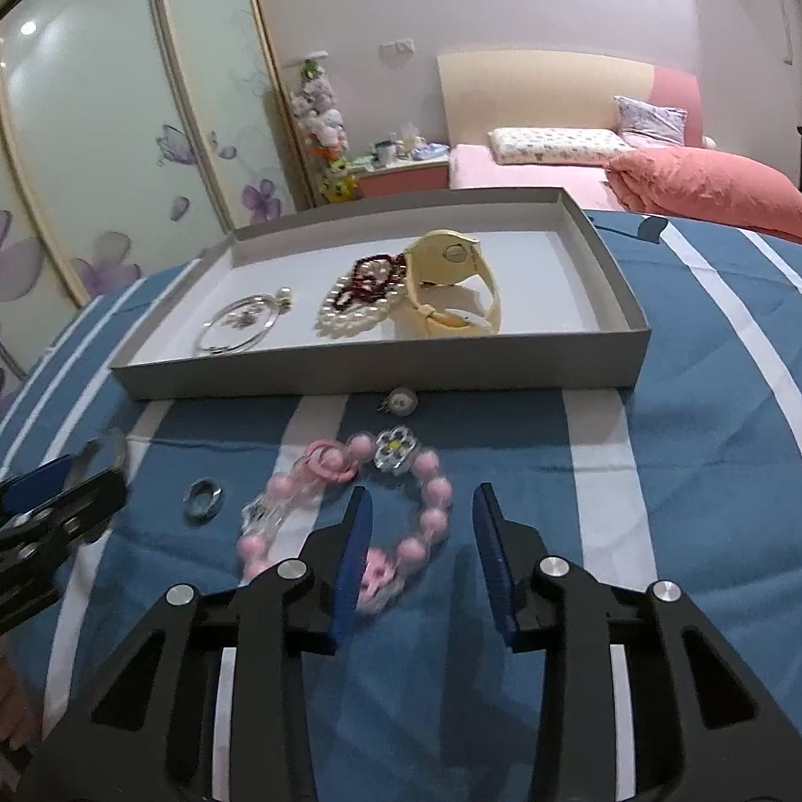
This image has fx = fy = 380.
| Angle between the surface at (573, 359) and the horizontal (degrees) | 89 |
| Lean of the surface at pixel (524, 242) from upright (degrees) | 89 |
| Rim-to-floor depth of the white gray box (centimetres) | 3.3 |
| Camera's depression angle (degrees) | 46 |
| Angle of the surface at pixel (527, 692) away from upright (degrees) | 90 |
